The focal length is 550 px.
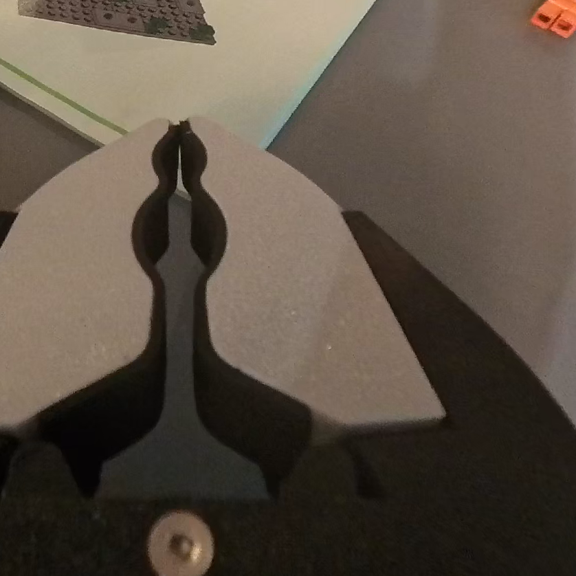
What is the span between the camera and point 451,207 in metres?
0.196

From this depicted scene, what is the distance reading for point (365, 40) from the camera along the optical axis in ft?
0.720

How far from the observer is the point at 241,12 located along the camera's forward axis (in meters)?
0.214

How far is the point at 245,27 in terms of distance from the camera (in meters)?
0.211

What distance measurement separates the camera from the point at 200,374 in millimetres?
77
